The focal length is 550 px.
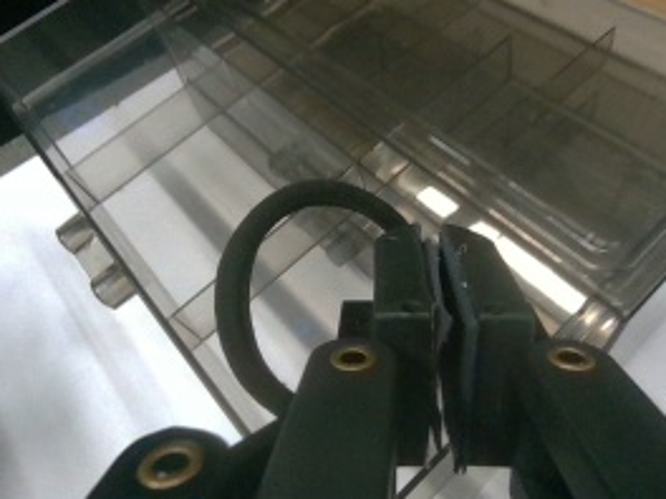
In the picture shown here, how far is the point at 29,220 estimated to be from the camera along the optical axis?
0.30 metres

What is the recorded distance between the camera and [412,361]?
0.264 ft

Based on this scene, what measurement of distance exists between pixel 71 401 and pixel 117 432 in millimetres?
27

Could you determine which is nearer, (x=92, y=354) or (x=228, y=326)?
(x=228, y=326)

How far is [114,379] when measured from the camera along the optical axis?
23.8 centimetres

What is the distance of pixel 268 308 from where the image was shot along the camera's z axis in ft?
0.79

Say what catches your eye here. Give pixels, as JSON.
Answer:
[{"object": "ring", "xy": [228, 303]}]

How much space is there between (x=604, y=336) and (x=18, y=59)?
0.23 m

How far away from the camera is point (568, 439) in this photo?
58 millimetres

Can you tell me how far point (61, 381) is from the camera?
243mm

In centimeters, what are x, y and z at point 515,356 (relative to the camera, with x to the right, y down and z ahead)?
(2.6, 1.5, 7.6)

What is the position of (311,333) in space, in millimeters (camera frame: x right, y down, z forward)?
(-8, 35, 229)

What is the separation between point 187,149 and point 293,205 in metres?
0.19

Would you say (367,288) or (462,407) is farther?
(367,288)

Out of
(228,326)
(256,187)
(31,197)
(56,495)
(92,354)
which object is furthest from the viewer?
(31,197)

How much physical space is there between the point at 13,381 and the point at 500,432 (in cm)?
23.5

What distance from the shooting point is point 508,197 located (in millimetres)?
105

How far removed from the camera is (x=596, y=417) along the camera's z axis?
2.33 inches
